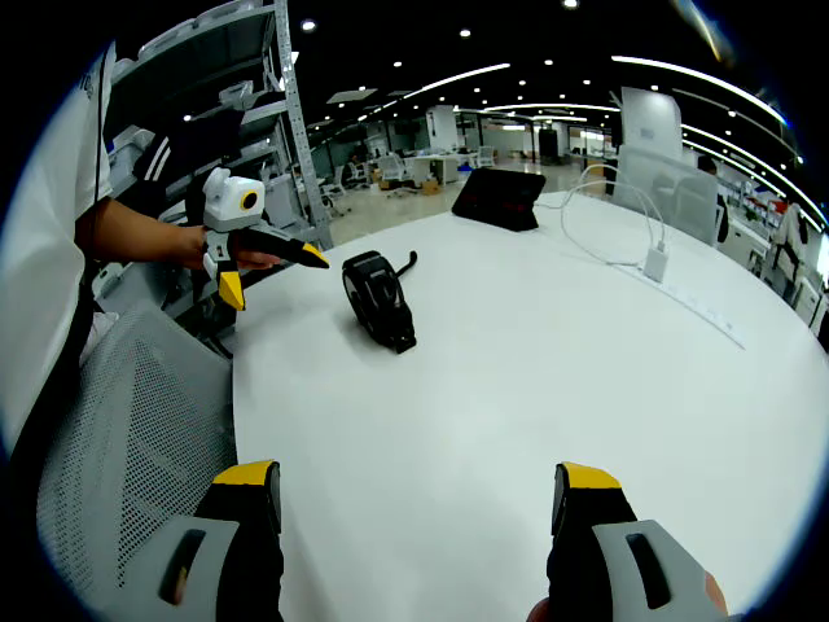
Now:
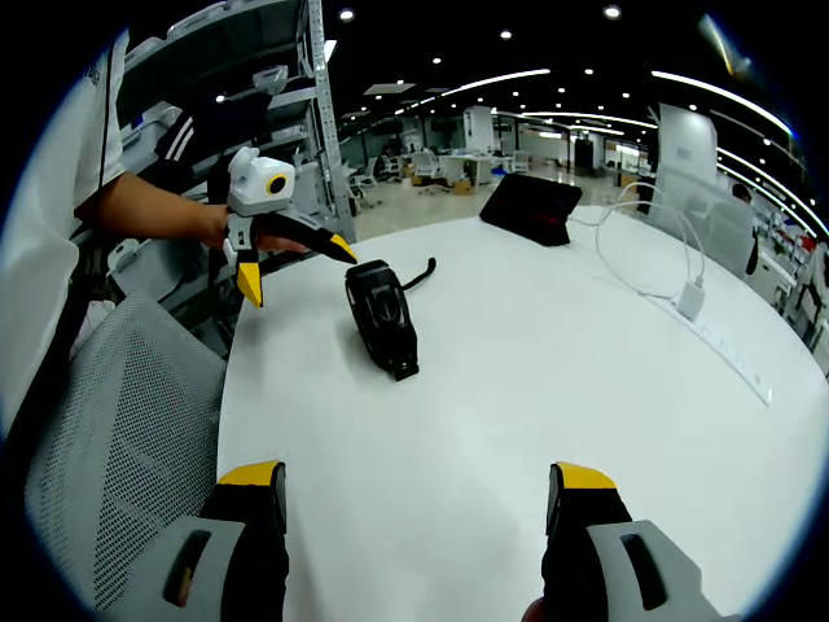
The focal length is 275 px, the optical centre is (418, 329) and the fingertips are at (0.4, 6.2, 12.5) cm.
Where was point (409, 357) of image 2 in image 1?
[407, 331]
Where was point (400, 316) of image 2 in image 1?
[396, 297]
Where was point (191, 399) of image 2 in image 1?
[202, 400]
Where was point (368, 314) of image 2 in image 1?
[368, 296]
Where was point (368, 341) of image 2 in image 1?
[369, 322]
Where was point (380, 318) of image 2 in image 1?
[379, 298]
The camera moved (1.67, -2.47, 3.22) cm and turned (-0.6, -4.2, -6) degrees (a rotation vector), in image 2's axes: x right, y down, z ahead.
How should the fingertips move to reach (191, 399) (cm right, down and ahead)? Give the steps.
In image 1: (202, 400)
Lens distortion: too large to triangulate
Depth by eye ~ 21.2 cm
Right of the camera ~ -24.4 cm
Down from the camera ~ 7.5 cm
Offset = (right, down, depth) - fingertips = (-24.4, 7.5, 21.2) - (0.4, 6.2, 12.5) = (-24.8, 1.3, 8.7) cm
Would the fingertips close on that exact spot? no
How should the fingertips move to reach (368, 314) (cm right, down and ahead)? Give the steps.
In image 1: (368, 296)
Lens distortion: small
Without the rotation = (368, 296) rotated by (0.6, 4.2, 6) degrees = (392, 289)
Parallax in y = 289 - 314 = -25 px
Pixels from centre = 289 - 329 = -40 px
Depth = (focal length * move down - pixels from centre * move ahead) / parallax = (275 * (-2.47) - (-40) * 3.22) / (-25) = (-679.25 - (-128.8)) / (-25) = -550.45 / (-25) = 22.0 cm
Right of the camera = (x - centre x) * depth / focal length = (368 - 418) * 22.0 / 275 = -4.0 cm
Down from the camera = (y - centre y) * depth / focal length = (314 - 329) * 22.0 / 275 = -1.2 cm
Offset = (right, down, depth) - fingertips = (-4.0, -1.2, 22.0) - (0.4, 6.2, 12.5) = (-4.4, -7.4, 9.5) cm
Would the fingertips close on that exact spot? no
